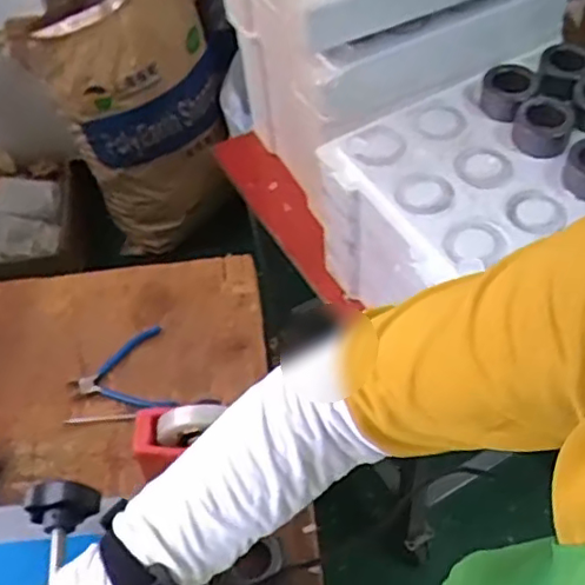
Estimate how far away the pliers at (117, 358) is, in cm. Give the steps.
Edges: (70, 382), (178, 402)
Real size across the line of sight ≈ 15.3 cm
Size in the image = √((178 − 70)² + (402 − 382)²) = 110 px
Focal length ≈ 700 px
Depth = focal length × real size / size in the image = 700 × 15.3 / 110 = 97.4 cm
